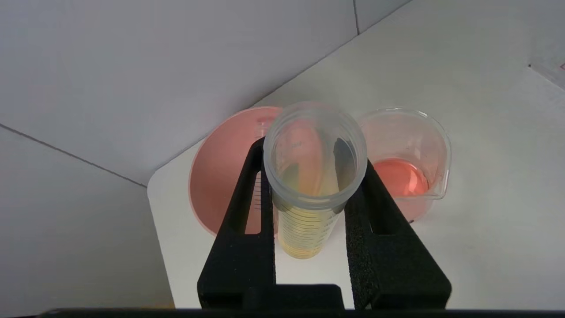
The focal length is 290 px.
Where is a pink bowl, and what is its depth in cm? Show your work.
Location: (224, 148)
Edge pixels: (195, 215), (251, 108)
Size in the image = √((251 − 195)² + (215 − 108)²) = 121 px
Physical size ≈ 13.2 cm
Depth = focal length × physical size / size in the image = 290 × 13.2 / 121 = 31.6 cm
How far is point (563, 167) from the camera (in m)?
0.268
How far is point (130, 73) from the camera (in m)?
0.303
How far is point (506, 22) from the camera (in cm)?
34.3
